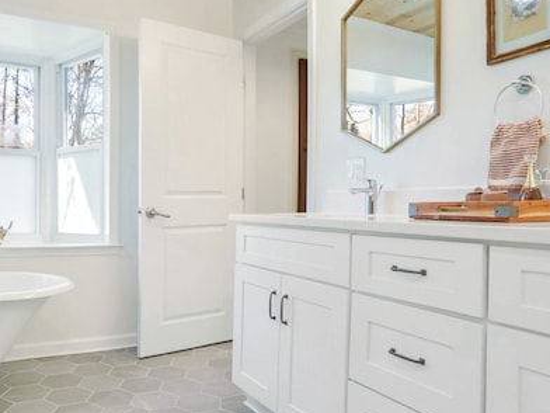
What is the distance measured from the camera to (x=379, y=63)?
7.27ft

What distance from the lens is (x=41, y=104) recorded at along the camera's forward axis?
3.21m

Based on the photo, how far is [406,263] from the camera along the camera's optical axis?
4.38 ft

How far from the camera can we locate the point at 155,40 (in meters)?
2.78

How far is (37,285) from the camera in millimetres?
2359

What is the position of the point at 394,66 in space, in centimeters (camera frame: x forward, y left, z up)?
(214, -52, 62)

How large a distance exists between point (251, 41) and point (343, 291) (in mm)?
2256

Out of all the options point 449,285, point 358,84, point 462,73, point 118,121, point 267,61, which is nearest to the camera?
point 449,285

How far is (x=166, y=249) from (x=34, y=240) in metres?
1.09

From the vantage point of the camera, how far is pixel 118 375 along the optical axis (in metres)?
2.46

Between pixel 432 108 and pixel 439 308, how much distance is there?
3.28 feet

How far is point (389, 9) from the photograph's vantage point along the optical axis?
7.05 ft

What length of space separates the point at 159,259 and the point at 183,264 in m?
0.18

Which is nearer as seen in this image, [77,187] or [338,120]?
[338,120]

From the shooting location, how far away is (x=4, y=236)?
9.40 feet

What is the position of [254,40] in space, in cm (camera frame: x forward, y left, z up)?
(321, 15, 115)

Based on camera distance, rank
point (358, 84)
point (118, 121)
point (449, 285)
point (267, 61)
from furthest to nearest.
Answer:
point (267, 61) → point (118, 121) → point (358, 84) → point (449, 285)

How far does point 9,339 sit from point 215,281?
136 cm

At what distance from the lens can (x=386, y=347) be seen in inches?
54.4

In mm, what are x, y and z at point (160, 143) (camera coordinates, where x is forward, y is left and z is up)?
(2802, 712, 387)

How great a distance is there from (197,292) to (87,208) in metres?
0.99

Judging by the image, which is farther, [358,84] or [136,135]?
[136,135]

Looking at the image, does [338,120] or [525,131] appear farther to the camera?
[338,120]
